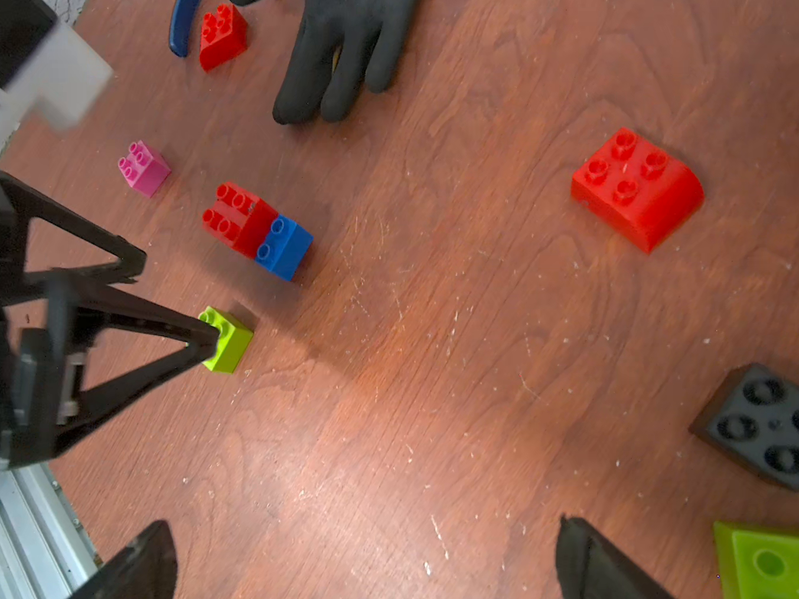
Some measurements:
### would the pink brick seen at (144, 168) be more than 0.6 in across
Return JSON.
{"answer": true}

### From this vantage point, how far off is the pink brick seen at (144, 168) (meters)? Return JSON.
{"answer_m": 0.337}

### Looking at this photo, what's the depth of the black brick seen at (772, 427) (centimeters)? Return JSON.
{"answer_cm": 14.8}

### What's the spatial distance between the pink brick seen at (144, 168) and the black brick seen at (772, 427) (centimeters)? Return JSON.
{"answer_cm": 41.9}

